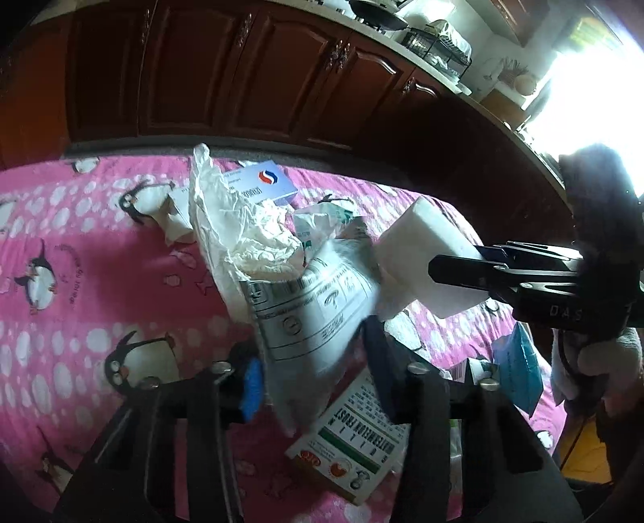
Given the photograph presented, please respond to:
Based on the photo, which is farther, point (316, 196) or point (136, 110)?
point (136, 110)

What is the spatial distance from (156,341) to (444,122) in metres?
1.660

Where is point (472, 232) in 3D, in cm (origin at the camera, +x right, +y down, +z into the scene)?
(28.0, -5.7, 38.7)

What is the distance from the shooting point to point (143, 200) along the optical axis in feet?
0.539

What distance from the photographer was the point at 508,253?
6.11 inches

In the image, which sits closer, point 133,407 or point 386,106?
point 133,407

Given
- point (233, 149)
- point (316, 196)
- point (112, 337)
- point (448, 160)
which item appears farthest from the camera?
point (448, 160)

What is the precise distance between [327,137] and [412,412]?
4.403ft

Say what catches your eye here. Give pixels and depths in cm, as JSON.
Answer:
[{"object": "printed white bag", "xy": [310, 314], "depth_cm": 9.1}]

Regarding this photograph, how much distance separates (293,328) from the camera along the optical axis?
0.089m

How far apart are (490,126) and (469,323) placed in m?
1.309

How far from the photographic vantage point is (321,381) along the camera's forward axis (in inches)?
3.80

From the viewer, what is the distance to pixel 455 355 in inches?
8.33

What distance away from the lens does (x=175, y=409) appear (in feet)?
0.199

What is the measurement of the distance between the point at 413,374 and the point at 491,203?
135.4cm

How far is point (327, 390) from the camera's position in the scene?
102 mm

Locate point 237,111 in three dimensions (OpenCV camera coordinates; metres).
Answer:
(-0.361, -0.675, 0.912)

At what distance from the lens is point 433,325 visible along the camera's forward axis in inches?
8.73
